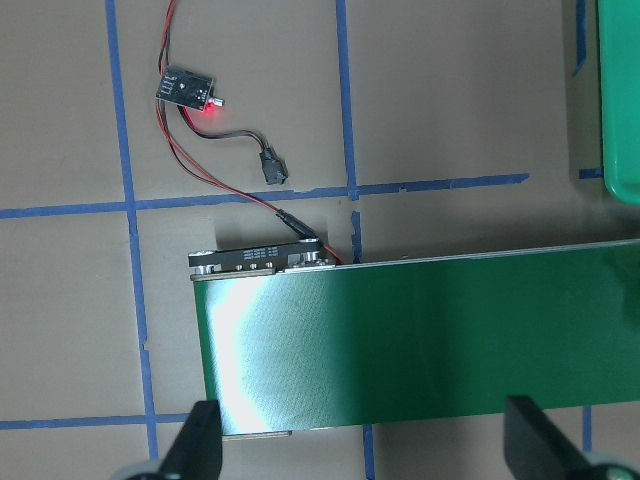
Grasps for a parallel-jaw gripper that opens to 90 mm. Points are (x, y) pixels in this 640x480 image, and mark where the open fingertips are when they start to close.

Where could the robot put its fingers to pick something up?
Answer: [[185, 118], [198, 65]]

